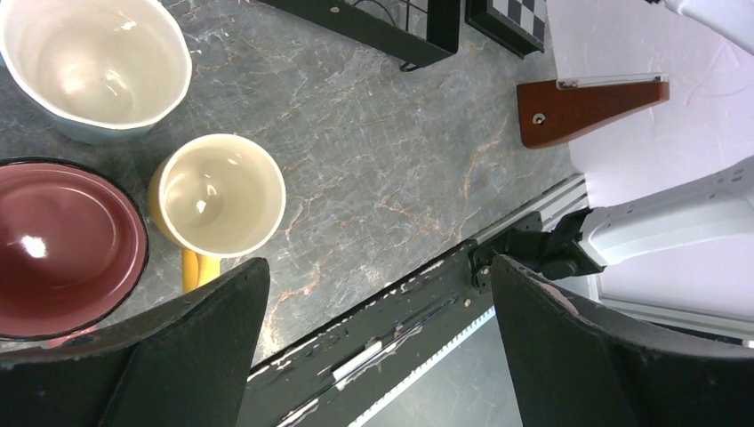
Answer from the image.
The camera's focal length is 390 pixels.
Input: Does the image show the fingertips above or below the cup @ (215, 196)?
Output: below
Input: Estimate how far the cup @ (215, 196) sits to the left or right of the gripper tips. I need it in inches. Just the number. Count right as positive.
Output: -5.6
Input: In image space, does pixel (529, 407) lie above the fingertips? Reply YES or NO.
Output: NO
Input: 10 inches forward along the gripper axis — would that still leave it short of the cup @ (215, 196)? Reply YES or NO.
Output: NO
